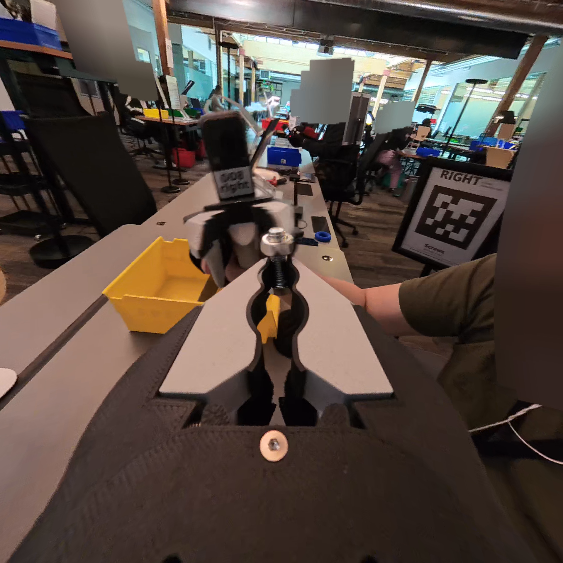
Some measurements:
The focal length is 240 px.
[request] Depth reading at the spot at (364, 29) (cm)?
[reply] Roughly 461.3 cm
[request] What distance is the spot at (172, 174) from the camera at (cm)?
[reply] Roughly 386.4 cm
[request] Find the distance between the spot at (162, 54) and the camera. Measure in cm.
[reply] Roughly 487.1 cm
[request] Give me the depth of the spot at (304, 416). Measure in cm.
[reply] Roughly 34.0 cm
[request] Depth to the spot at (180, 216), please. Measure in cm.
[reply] Roughly 96.6 cm
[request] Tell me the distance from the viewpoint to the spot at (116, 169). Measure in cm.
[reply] Roughly 98.2 cm
